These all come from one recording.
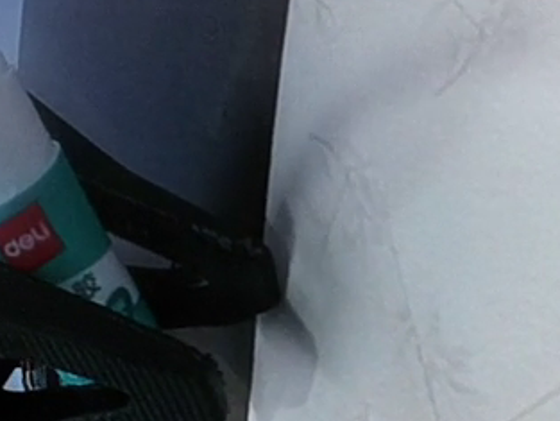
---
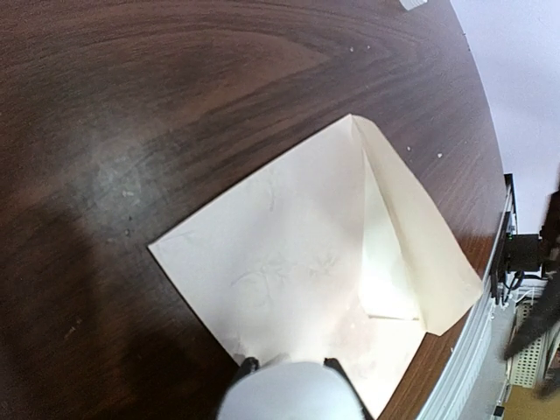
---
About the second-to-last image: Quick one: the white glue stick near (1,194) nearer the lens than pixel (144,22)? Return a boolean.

true

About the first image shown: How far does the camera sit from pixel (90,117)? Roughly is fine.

Depth: 251mm.

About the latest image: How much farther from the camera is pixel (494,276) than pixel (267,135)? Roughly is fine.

Estimated 229mm.

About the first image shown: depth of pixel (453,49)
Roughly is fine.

74mm.

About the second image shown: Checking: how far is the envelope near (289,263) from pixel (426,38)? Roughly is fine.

The distance is about 283mm.

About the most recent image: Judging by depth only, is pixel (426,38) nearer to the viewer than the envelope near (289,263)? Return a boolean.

false

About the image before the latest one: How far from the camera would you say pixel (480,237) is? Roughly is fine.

Looks like 71mm.

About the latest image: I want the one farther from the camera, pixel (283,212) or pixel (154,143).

I think pixel (283,212).

